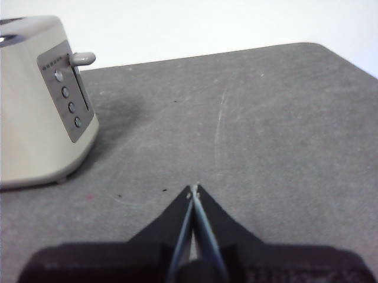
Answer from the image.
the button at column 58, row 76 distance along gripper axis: 0.218 meters.
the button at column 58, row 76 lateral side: Left.
